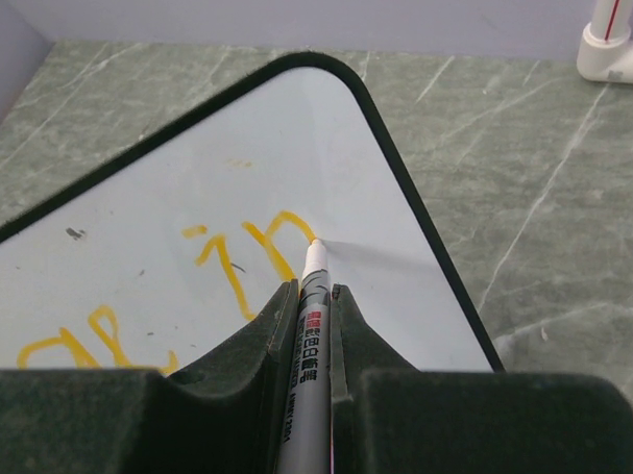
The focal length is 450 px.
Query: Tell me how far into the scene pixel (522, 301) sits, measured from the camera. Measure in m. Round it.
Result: 0.34 m
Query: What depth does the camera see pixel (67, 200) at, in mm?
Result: 158 mm
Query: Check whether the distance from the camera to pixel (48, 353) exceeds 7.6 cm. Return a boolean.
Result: True
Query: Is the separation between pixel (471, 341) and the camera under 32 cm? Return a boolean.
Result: True
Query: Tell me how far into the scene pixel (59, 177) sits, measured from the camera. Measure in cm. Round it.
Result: 58 cm
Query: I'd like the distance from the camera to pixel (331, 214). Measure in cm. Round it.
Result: 17 cm
